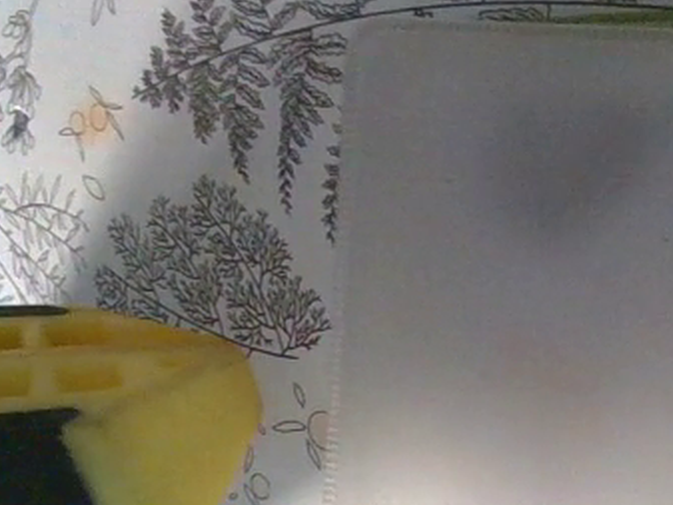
point (82,150) distance to camera (centimeters) = 19.9
point (294,306) depth value (centimeters) = 16.1
camera-to-point (228,290) distance (centimeters) = 17.3
deeper object, point (112,308) vs point (524,284) = point (112,308)
point (106,266) range from camera (centimeters) = 19.9
d(point (26,352), point (294,306)) (centimeters) = 5.5
true distance point (106,266) to point (112,308) (centimeters) = 1.1
point (26,352) distance to camera (centimeters) = 12.6
